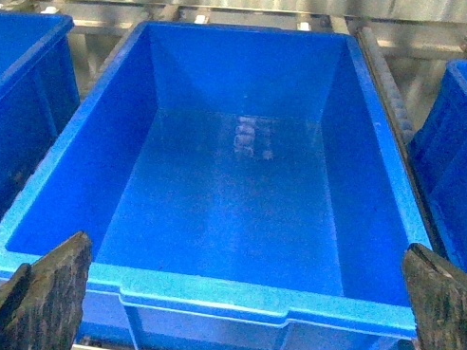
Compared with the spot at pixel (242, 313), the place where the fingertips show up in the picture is higher.
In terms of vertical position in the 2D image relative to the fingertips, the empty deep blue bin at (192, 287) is further down.
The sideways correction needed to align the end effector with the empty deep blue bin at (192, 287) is 2 centimeters left.
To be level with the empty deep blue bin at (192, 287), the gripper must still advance 11 centimeters.
